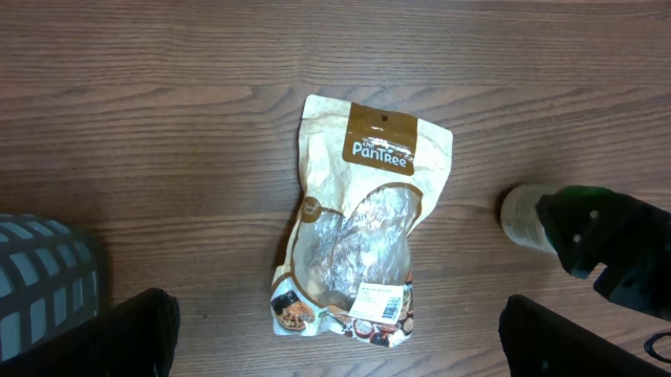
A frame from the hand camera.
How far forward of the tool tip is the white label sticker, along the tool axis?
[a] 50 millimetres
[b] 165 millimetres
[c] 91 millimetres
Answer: b
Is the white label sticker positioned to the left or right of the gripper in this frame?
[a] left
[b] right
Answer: b
